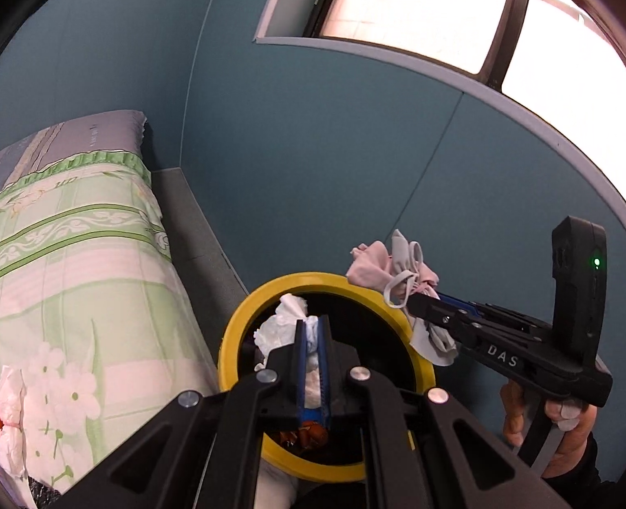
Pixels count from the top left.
Work out how far the crumpled white tissue at 277,326 is from the camera's viewpoint.
A) 13 cm B) 20 cm
A
What's the z-distance of pixel 372,388 from the camera?
A) 7 cm B) 4 cm
A
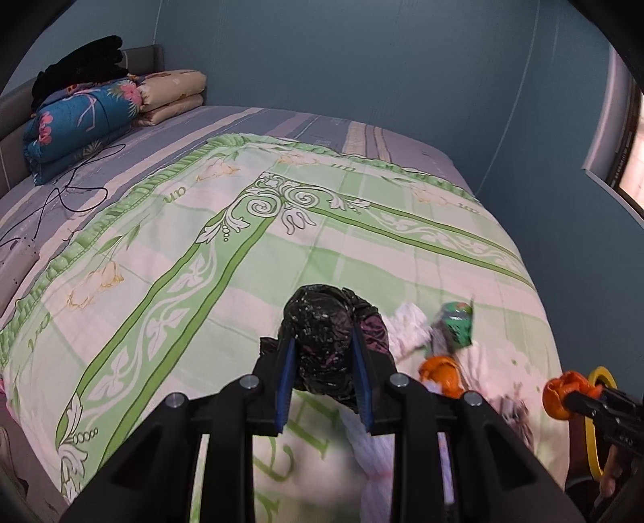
Work out how far the crumpled black plastic bag at 326,338 is from the camera's viewpoint.
A) 18 cm B) 11 cm C) 4 cm D) 6 cm
B
What's the z-distance of pixel 240,253 from the camera?
A) 18 cm B) 65 cm C) 34 cm
C
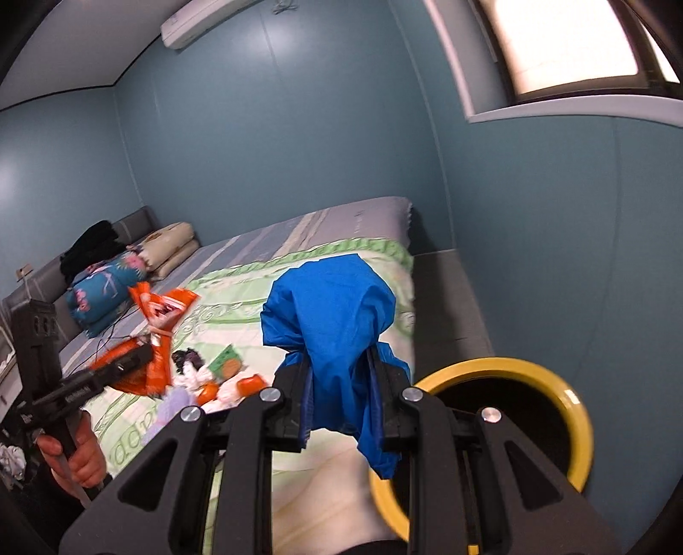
Work out how far the snack bag at 159,337 is from the camera's viewpoint.
A) 29 cm B) 20 cm C) 41 cm
B
What's the z-distance of the crumpled blue plastic bag at 333,316 from the camera?
A) 5 cm B) 10 cm C) 2 cm D) 1 cm
B
